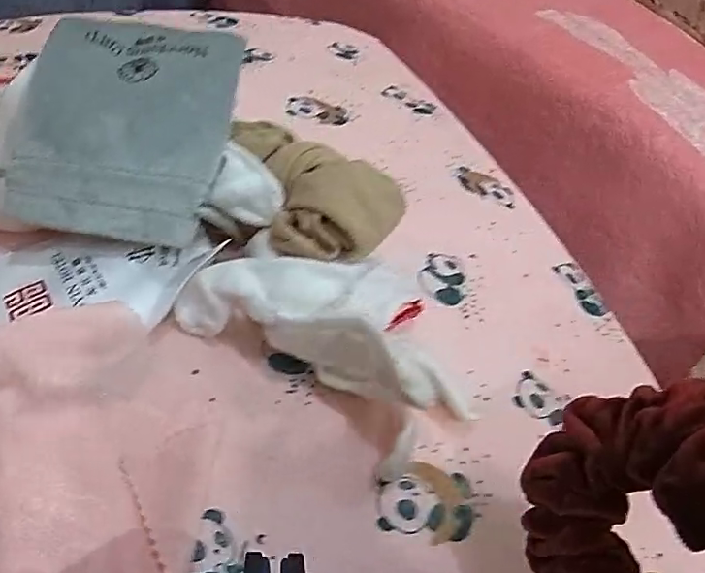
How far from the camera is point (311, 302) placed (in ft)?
0.606

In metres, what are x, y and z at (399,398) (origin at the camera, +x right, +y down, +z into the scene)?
(0.014, 0.033, 0.173)

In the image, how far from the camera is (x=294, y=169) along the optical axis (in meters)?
0.207

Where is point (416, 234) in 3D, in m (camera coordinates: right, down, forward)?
(0.030, -0.025, 0.277)

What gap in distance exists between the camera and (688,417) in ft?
0.379

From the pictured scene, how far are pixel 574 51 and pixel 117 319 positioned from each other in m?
0.436

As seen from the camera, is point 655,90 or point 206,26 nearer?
point 206,26

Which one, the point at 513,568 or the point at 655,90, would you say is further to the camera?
the point at 655,90

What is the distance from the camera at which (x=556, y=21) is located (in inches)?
19.99

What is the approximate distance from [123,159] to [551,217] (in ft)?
1.255

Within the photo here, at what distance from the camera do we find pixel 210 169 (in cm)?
19.7

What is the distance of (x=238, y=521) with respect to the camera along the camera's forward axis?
0.159 m

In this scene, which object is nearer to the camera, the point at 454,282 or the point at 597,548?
the point at 597,548

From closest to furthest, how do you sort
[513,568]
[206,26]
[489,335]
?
[513,568]
[489,335]
[206,26]

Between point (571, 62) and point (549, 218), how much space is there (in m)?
0.135

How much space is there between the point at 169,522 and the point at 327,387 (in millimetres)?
72

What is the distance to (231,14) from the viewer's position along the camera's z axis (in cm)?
41.6

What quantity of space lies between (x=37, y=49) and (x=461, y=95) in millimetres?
335

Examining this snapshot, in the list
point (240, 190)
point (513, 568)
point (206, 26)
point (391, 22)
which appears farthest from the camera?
point (391, 22)

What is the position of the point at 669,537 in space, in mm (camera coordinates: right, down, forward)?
(134, 94, 204)

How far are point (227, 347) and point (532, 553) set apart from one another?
11.9 centimetres

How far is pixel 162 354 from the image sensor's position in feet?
0.623

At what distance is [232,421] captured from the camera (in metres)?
0.181
